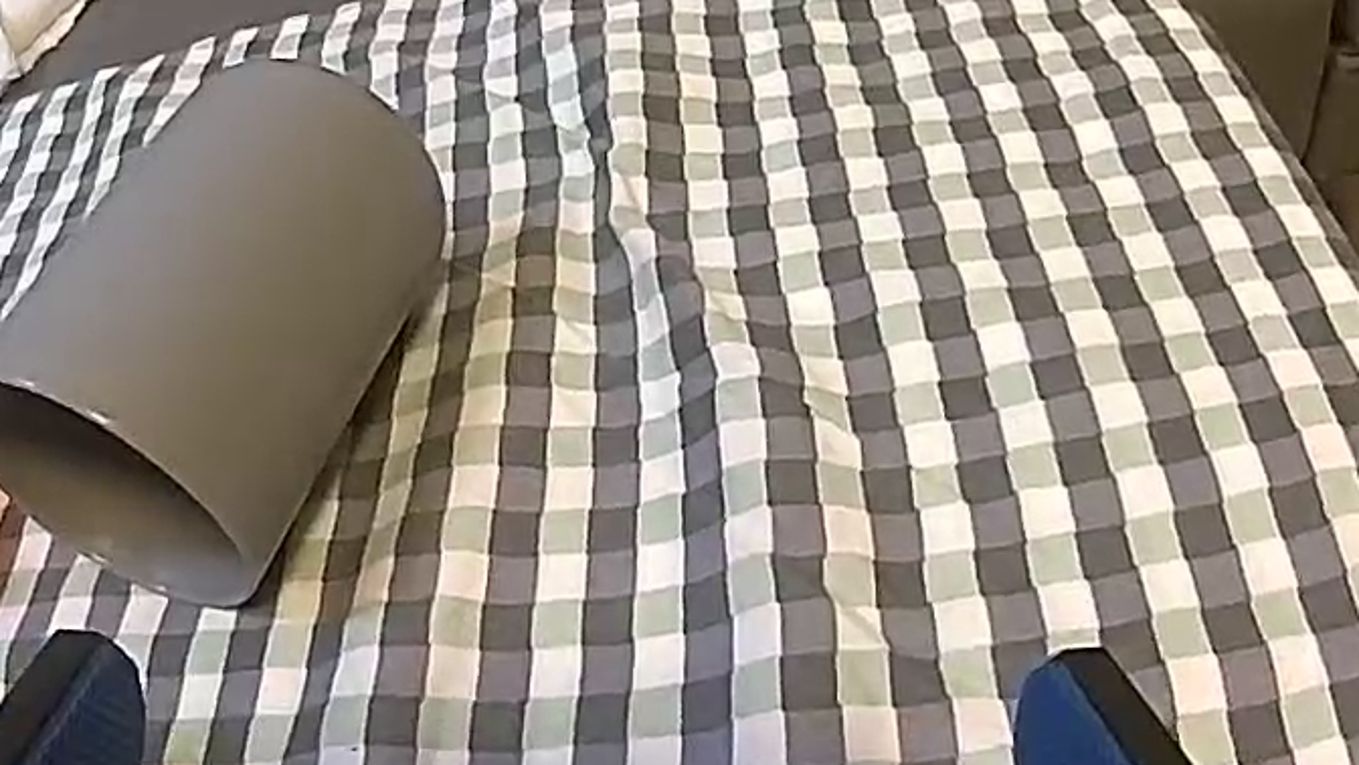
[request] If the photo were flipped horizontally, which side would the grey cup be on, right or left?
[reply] right
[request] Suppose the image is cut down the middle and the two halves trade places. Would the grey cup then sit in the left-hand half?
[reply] no
